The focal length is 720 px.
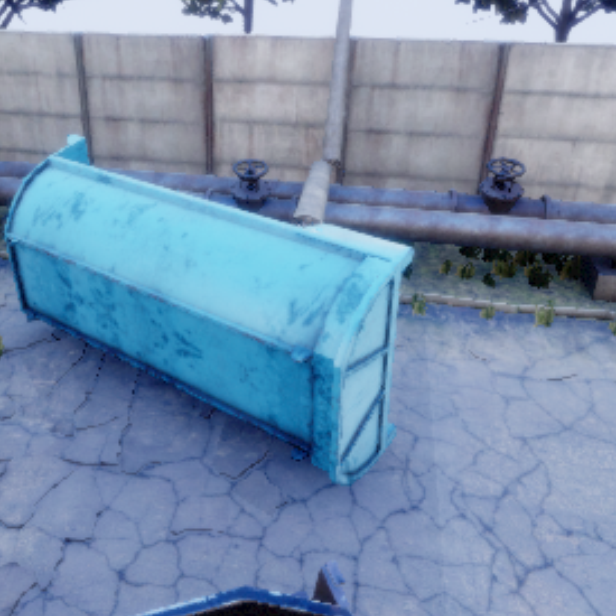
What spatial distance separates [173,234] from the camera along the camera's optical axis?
8838 millimetres

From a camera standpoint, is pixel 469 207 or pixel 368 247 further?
pixel 469 207

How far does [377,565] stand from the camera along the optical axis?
8.10 meters

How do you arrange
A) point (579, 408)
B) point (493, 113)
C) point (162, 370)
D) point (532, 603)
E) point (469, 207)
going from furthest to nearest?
point (493, 113)
point (469, 207)
point (579, 408)
point (162, 370)
point (532, 603)

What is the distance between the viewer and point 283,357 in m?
8.04

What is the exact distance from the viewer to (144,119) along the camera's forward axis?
1538cm

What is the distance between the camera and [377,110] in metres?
15.0

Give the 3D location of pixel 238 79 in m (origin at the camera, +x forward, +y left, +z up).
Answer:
(14.85, 1.53, 4.90)

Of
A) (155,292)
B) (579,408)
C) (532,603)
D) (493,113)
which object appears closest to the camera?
(532,603)

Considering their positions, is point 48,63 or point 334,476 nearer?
point 334,476

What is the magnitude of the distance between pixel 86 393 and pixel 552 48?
1067cm

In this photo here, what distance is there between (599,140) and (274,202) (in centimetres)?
662

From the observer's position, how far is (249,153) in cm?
1568

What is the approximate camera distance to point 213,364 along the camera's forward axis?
8.77 m

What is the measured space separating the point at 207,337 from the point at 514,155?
362 inches

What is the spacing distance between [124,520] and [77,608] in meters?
1.17

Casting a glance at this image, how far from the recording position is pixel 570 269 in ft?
45.8

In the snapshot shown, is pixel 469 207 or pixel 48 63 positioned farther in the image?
pixel 48 63

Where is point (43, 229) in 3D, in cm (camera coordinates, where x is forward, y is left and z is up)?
(956, 374, 111)

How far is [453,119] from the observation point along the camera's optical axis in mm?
14978

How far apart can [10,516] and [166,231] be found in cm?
383

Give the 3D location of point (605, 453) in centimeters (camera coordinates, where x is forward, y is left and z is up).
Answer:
(999, -360, -175)

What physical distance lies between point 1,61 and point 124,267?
9.09 m
